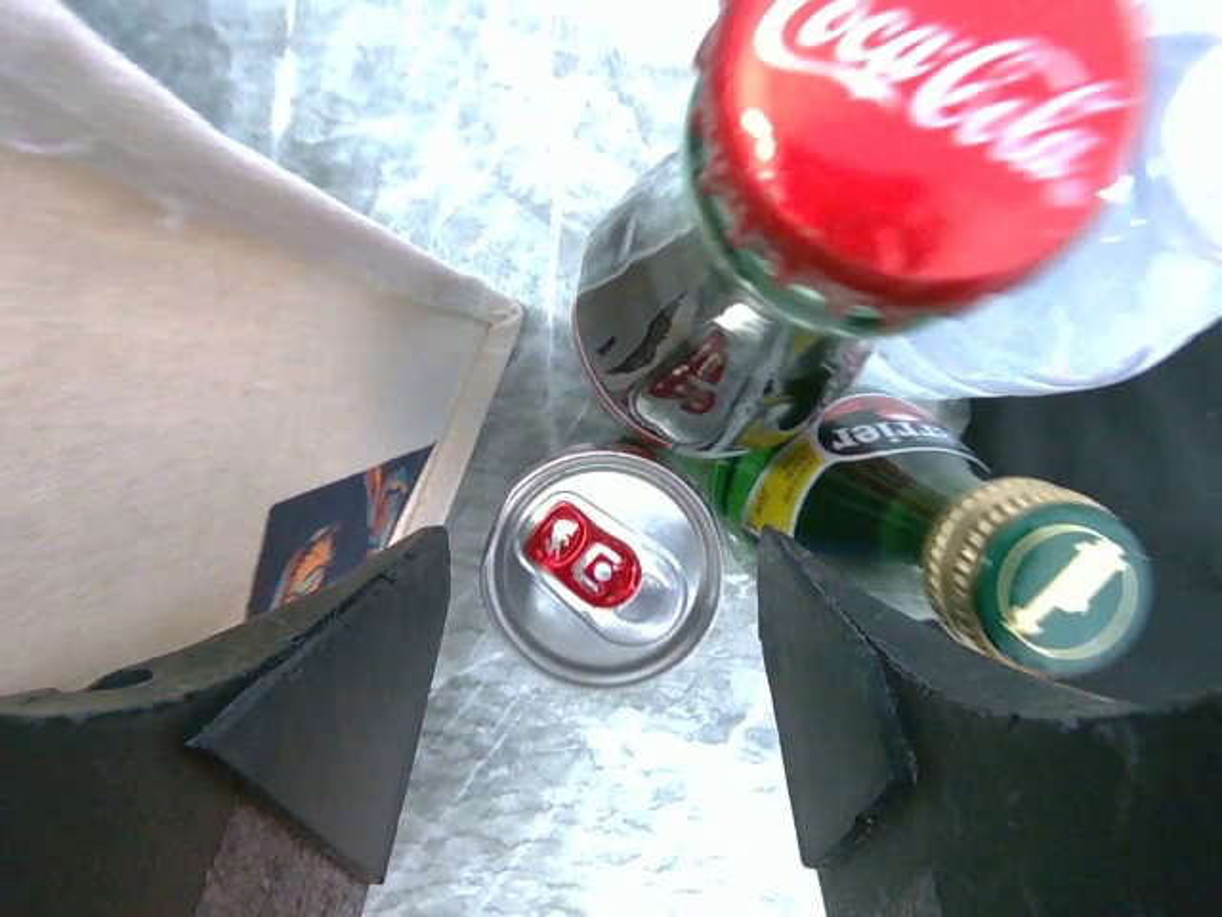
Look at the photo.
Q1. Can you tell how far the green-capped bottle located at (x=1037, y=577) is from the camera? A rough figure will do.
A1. It's about 10 cm away.

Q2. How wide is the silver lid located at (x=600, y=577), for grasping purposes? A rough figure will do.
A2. Around 5 cm across.

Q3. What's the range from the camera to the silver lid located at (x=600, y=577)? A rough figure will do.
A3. Close to 16 cm.

